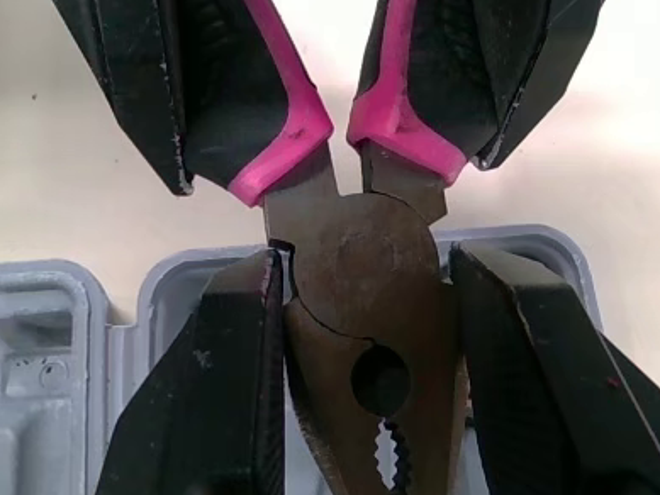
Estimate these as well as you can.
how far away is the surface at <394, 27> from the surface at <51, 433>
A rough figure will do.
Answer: That's roughly 14 centimetres.
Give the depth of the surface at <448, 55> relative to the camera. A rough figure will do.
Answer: It's about 10 centimetres away.
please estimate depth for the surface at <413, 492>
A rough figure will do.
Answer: It's 9 centimetres away.
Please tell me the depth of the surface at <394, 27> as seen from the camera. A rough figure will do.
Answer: The camera is 10 centimetres from the surface at <394, 27>.
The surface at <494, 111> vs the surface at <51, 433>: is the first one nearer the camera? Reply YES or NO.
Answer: YES.
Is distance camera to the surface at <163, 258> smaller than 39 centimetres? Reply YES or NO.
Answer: YES.
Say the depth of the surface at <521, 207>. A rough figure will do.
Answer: It's roughly 20 centimetres from the lens.
